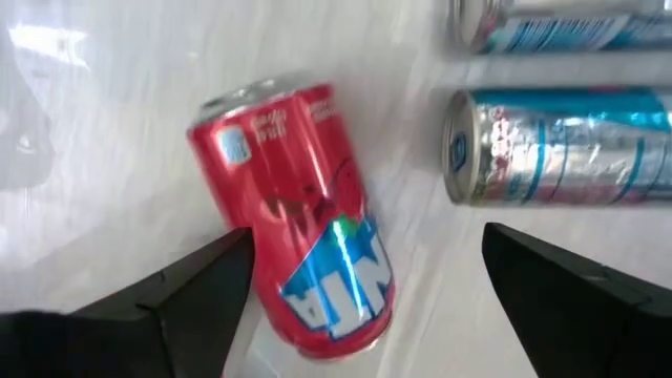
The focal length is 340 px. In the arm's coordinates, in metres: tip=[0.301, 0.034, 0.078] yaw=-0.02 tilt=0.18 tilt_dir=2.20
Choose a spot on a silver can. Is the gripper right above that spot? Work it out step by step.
Silver can: at (500, 26)
Where the gripper would land: (371, 189)
Gap right in the picture ≈ 0.046 m
Gap up in the picture ≈ 0.074 m
Picture right, in the arm's axes = (cos(yaw), sin(yaw)) = (cos(-0.02), sin(-0.02)) = (1.000, -0.020)
Picture up, in the arm's axes = (-sin(yaw), cos(yaw)) = (0.020, 1.000)
Move = gap right × picture right + gap up × picture up = 0.046 × (1.000, -0.020) + 0.074 × (0.020, 1.000) = (0.047, 0.073) m
Goal = tip + move = (0.301, 0.034) + (0.047, 0.073) = (0.348, 0.107) m
Length of the move = √(0.047² + 0.073²) = 0.087 m
Lined up (within 0.02 m)? 0.087 ≥ 0.02, so no
